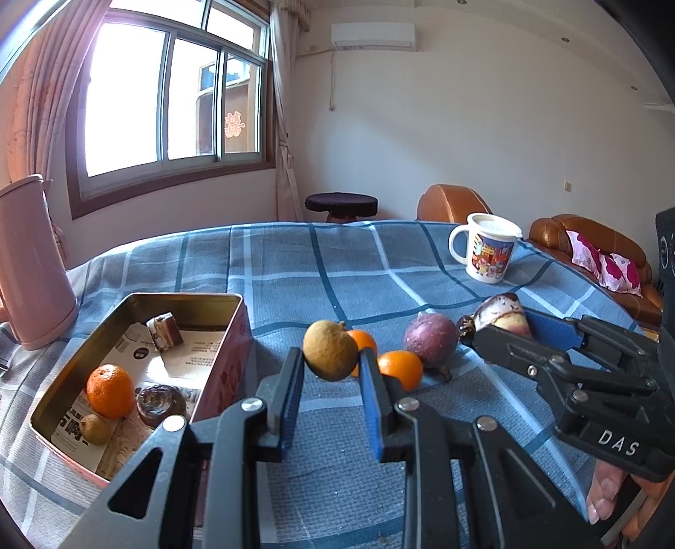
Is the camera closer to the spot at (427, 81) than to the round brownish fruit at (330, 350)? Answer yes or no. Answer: no
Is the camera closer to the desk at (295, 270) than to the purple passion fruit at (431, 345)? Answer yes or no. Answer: no
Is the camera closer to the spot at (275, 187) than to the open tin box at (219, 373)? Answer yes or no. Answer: no
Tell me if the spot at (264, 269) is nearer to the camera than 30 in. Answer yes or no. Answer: yes
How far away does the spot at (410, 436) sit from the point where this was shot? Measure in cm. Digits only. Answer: 6.6
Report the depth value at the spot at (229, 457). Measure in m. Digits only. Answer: 0.051
